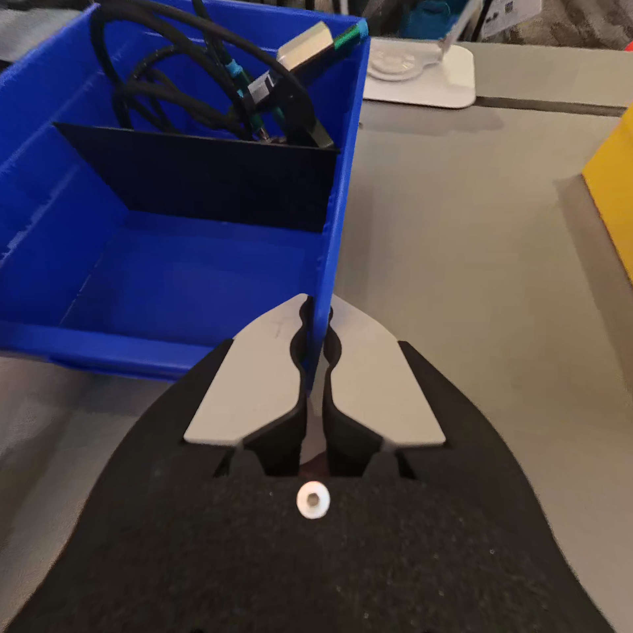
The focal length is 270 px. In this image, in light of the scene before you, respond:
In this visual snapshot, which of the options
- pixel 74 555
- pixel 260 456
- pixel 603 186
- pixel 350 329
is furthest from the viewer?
pixel 603 186

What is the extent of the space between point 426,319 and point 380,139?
238mm

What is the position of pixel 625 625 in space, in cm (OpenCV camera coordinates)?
(16.2, 16.2, 13.9)

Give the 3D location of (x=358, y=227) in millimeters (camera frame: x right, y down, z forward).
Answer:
(41, -87, 261)

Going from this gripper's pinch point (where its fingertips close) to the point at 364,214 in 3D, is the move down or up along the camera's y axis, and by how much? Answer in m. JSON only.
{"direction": "up", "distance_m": 0.093}

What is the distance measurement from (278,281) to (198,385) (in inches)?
5.77

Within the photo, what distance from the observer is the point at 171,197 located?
22.3cm

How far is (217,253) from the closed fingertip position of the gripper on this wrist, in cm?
12.5

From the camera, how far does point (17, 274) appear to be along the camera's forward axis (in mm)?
169

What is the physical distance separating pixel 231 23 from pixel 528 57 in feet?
1.472

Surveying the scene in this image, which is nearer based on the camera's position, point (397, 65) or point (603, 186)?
point (603, 186)

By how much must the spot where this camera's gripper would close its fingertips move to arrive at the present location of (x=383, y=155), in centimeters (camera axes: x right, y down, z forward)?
(7.8, -17.7, 16.4)

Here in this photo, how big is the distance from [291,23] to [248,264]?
0.644 ft

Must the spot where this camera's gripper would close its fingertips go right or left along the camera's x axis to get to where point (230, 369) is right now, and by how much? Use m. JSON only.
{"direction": "left", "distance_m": 0.026}

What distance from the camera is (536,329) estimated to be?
0.212 m

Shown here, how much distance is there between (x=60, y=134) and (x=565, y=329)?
40.1 centimetres

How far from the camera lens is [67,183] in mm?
192

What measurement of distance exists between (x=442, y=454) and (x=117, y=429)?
21.4cm

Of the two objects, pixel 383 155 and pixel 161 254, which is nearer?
pixel 161 254

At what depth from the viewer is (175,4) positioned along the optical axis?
0.700 ft

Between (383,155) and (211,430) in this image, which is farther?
(383,155)

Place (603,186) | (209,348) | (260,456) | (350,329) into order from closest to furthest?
(260,456), (350,329), (209,348), (603,186)

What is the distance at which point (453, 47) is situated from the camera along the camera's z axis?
0.404 meters

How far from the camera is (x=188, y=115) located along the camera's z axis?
0.279m

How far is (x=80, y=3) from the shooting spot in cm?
70.9

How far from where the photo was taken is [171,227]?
23.6 centimetres

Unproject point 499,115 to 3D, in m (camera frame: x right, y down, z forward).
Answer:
(0.231, -0.254, 0.336)
